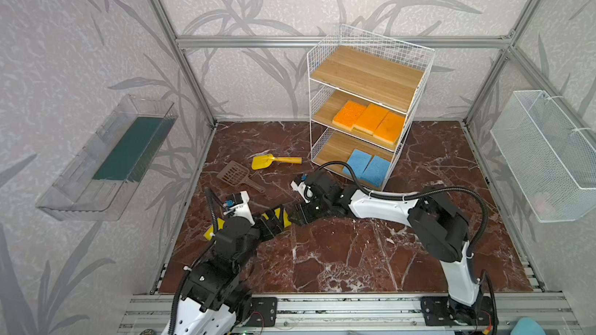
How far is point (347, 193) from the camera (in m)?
0.694
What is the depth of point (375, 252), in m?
0.863
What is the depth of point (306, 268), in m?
0.834
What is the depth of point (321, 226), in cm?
91.9
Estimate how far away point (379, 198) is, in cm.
61.2
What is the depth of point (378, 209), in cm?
60.7
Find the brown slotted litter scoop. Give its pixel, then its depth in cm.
(233, 173), 105.4 cm
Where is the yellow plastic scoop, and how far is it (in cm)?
(262, 161), 107.7 cm
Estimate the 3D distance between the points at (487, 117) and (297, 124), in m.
0.828
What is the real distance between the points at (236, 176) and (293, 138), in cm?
28.5
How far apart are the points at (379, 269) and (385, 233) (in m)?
0.117
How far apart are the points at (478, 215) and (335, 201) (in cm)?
58.1
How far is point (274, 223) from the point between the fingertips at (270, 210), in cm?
9.8
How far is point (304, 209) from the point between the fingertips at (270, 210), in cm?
9.9
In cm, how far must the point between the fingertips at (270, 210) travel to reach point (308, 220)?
11.3
